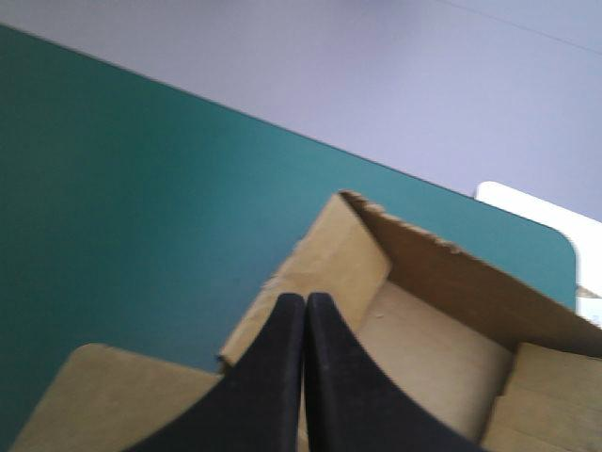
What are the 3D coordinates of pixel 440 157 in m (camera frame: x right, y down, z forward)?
(0.186, -0.061, 0.615)

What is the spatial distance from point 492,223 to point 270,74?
354mm

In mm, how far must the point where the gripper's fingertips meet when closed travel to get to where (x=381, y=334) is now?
368

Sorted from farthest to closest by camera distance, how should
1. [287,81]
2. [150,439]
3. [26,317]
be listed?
1. [287,81]
2. [26,317]
3. [150,439]

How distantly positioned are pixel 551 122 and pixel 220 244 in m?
0.506

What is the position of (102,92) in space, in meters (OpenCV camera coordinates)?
(-0.250, -0.141, 0.591)

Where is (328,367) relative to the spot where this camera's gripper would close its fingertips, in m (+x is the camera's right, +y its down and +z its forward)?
(0.004, -0.003, -0.039)

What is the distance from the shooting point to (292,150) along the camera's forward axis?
0.584 m

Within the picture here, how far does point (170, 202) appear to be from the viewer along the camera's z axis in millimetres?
523

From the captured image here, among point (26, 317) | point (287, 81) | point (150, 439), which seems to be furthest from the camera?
point (287, 81)

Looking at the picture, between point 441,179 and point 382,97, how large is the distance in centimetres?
14.9

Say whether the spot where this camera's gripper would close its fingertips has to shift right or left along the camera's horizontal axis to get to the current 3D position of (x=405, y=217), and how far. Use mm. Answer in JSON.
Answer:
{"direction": "right", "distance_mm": 125}

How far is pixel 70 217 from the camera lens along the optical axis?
500 mm

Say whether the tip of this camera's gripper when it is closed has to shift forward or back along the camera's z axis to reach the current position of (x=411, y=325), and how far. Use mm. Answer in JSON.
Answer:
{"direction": "forward", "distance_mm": 354}

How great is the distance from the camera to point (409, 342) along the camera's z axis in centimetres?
46.8

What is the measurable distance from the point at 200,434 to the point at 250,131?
544mm

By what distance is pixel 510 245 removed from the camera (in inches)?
21.55

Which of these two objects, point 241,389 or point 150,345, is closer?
point 241,389

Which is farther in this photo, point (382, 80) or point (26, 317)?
point (382, 80)

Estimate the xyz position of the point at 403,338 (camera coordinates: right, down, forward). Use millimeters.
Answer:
(104, 135, 469)

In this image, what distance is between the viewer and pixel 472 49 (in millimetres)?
738

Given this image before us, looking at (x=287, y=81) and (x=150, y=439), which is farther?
(x=287, y=81)

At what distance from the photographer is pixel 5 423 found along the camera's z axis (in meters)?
0.392

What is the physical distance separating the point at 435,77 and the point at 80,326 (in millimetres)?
566

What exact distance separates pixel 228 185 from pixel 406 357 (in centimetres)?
27.0

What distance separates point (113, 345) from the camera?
17.30 inches

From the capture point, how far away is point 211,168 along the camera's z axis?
0.553 m
